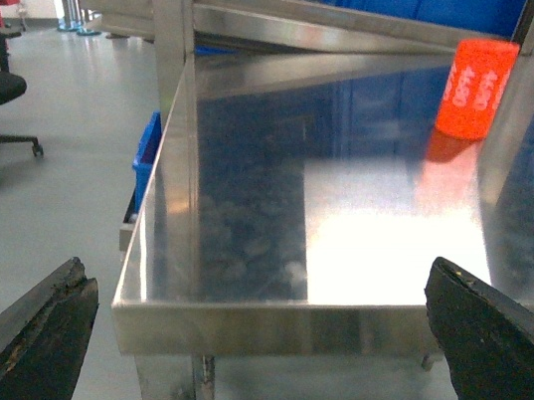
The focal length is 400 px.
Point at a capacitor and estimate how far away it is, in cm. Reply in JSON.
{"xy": [475, 88], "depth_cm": 36.3}
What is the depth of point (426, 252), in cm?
25.1
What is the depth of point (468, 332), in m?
0.083
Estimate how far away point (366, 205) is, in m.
0.296
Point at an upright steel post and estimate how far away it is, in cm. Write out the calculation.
Position in the image: (172, 16)
Opposite edges: (154, 31), (193, 29)
Span in the image = sqrt((193 - 154)**2 + (31 - 29)**2) = 39 px
Physical span ~ 6.4 cm
Depth = focal length * physical span / span in the image = 400 * 6.4 / 39 = 65.6 cm
